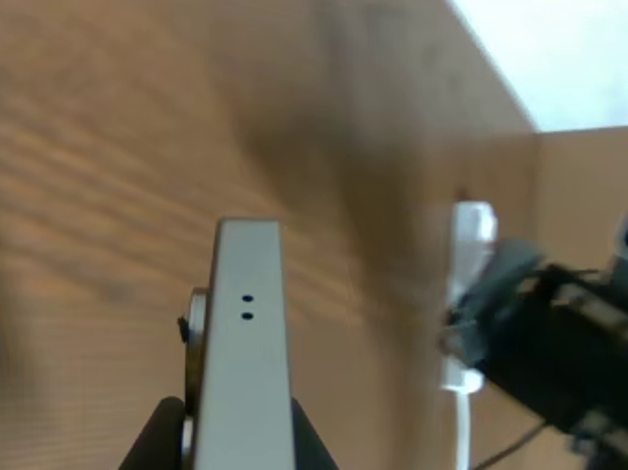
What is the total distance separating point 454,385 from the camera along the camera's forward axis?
0.686 meters

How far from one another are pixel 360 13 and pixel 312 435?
44.9cm

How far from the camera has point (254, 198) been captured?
36.1 cm

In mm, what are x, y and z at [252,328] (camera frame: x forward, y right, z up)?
(73, -8, -11)

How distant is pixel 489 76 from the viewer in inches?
32.36

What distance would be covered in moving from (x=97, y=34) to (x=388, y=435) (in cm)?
43.2

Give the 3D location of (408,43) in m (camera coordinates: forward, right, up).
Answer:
(0.569, 0.085, 0.178)

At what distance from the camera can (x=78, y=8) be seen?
9.57 inches

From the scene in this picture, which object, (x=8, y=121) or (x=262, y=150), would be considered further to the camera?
(x=262, y=150)

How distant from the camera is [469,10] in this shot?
69.1 centimetres

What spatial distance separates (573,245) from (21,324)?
0.986 meters

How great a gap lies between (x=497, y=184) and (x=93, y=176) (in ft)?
2.304

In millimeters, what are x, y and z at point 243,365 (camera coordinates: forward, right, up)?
(68, -8, -15)

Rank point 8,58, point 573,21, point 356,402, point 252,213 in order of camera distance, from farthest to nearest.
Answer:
point 573,21, point 356,402, point 252,213, point 8,58

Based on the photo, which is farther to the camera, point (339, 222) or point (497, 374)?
point (339, 222)

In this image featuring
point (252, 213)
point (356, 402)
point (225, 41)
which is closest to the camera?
point (225, 41)

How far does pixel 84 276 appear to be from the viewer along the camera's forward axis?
251 mm

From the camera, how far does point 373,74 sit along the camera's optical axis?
50.5 cm

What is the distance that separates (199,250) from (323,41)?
0.197m

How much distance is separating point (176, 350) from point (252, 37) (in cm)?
18.7

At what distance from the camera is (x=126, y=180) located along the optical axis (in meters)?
0.270

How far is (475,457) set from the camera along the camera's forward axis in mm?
794
